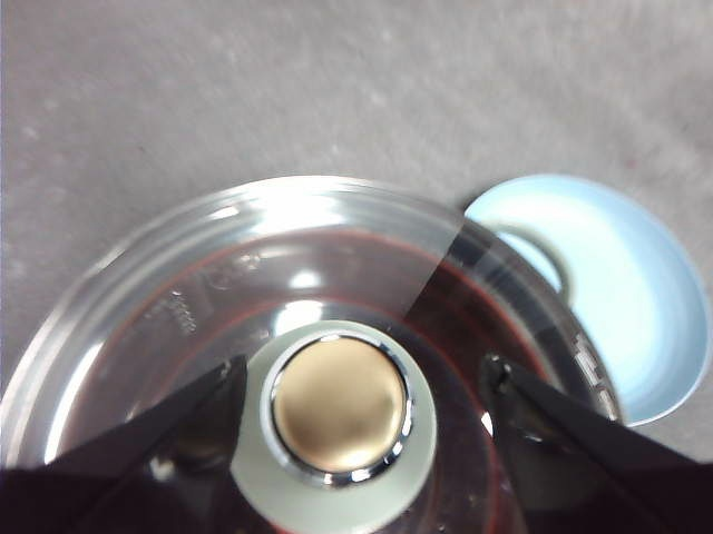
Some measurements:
Q1. Which is the more faraway one, point [77, 429] or point [22, 263]?
A1. point [22, 263]

Q2. camera distance: point [673, 438] less than the knob? Reply YES or NO. Answer "NOT_FOUND" if you can't see it.
A2. NO

Q3. Say the depth of point [357, 277]. Use millimetres. Roughly is fine.
A3. 283 millimetres

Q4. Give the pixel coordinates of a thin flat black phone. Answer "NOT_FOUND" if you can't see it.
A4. NOT_FOUND

